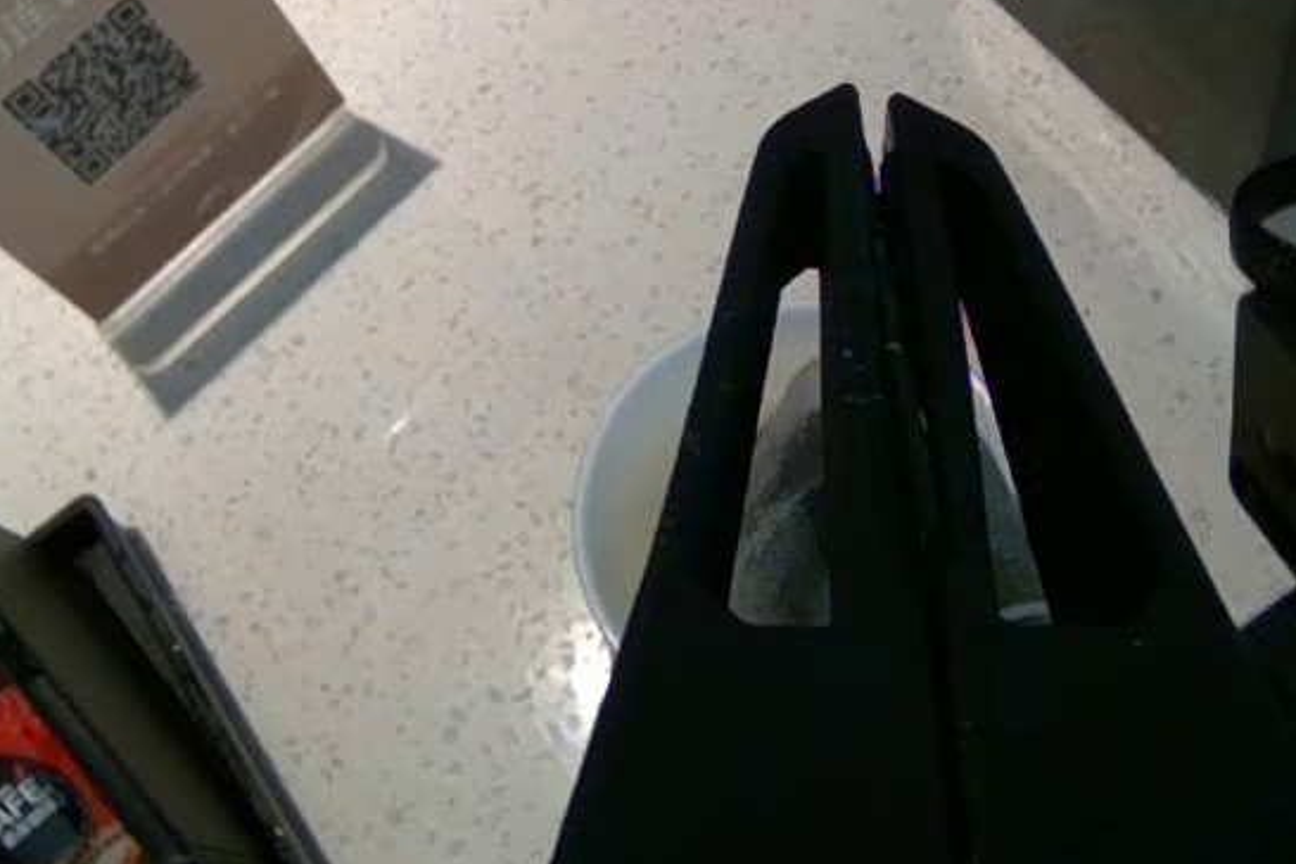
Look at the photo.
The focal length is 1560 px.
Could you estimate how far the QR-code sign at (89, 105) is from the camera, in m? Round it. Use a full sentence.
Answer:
The QR-code sign at (89, 105) appears at a camera distance of 0.41 m.
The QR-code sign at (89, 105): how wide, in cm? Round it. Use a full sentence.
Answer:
To fit around the QR-code sign at (89, 105), the fingers should spread 4 cm.
